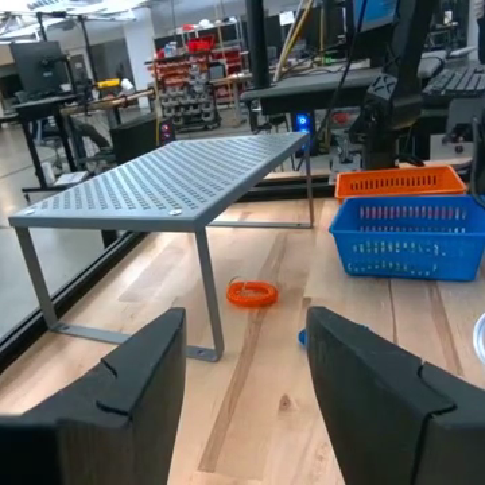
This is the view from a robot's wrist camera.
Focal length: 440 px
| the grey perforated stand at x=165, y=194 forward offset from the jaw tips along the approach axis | 31 cm |
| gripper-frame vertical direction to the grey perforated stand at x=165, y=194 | Down |
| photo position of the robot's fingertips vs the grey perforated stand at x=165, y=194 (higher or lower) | Lower |
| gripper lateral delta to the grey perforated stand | Left: 5 cm |
